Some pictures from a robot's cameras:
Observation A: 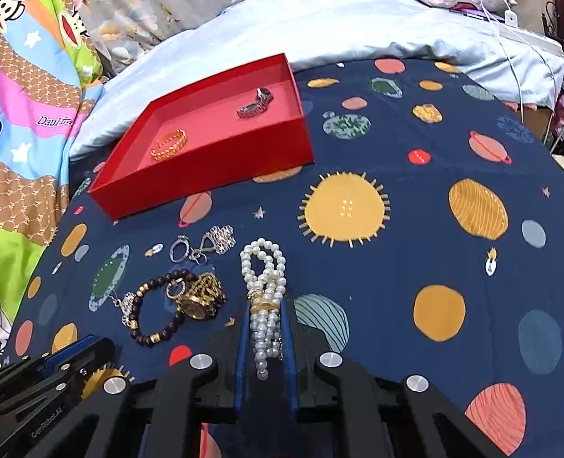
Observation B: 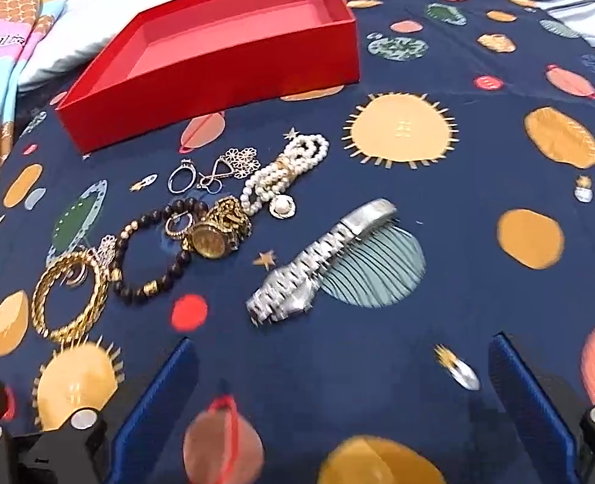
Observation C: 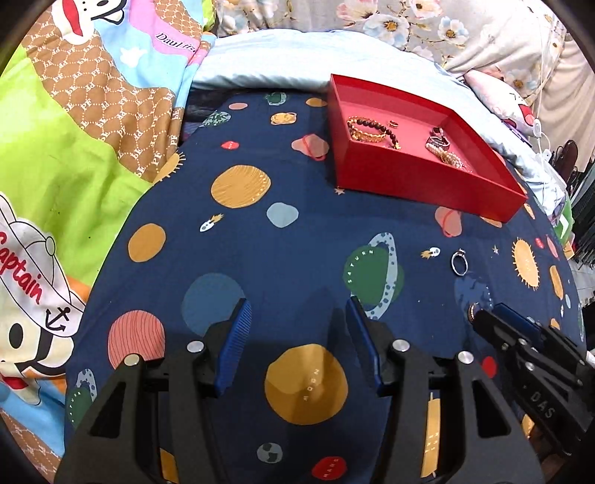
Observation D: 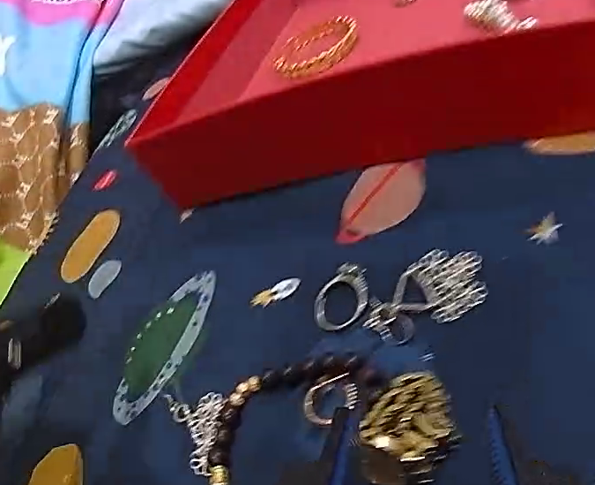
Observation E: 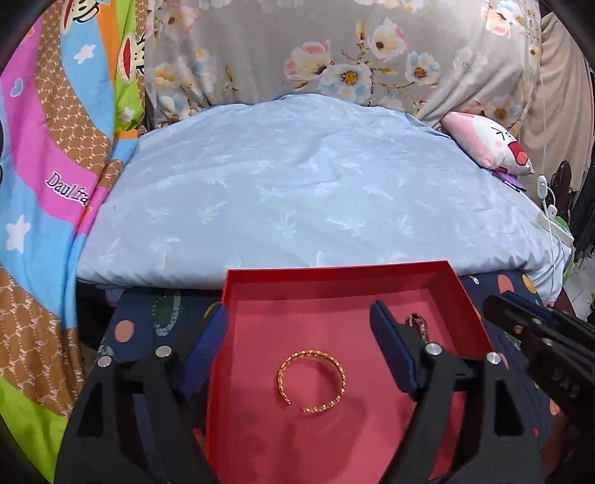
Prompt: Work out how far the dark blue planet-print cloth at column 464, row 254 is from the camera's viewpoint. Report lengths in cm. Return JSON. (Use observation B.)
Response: {"answer_cm": 16.3}

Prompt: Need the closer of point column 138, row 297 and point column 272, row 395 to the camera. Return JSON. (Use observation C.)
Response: {"answer": "point column 272, row 395"}

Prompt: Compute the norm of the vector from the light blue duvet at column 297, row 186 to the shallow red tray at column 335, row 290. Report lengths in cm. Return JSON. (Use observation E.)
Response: {"answer_cm": 18.3}

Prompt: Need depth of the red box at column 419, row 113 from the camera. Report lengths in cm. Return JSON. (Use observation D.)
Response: {"answer_cm": 20.3}

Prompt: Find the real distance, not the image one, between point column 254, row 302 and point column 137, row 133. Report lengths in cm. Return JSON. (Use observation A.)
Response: {"answer_cm": 36.4}

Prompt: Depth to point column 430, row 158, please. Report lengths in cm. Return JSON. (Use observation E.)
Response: {"answer_cm": 54.8}

